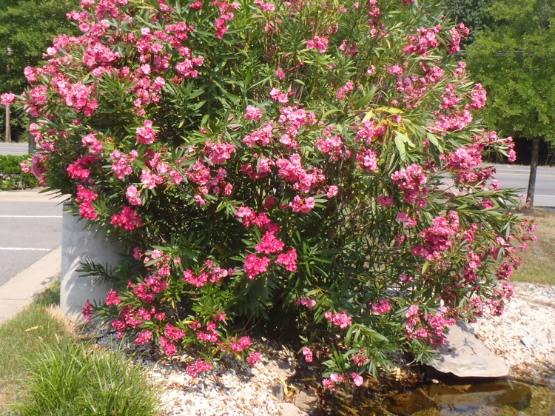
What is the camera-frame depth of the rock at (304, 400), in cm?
345.0
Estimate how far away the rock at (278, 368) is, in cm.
357.0
